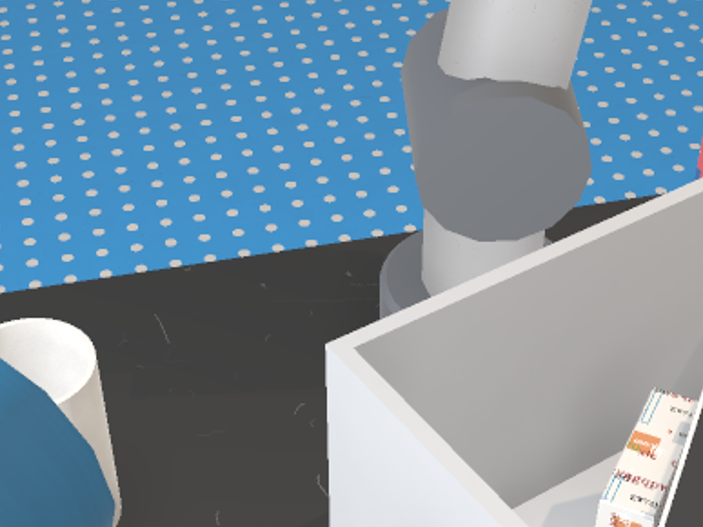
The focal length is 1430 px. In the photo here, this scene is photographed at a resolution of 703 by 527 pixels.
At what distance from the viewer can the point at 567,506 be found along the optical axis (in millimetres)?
757

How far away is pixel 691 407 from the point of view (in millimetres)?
711

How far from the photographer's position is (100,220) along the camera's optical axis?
7.857 ft

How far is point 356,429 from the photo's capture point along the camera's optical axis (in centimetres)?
61.4

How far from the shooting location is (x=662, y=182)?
8.107 ft

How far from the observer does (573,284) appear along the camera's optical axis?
67.5cm

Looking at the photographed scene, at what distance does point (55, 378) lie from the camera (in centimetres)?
74.1

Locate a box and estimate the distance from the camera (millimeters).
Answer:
(638,502), 662 millimeters

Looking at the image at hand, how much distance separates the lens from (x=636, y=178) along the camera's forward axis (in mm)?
2480

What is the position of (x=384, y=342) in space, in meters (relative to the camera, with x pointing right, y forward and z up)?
(0.014, 0.618, -0.034)
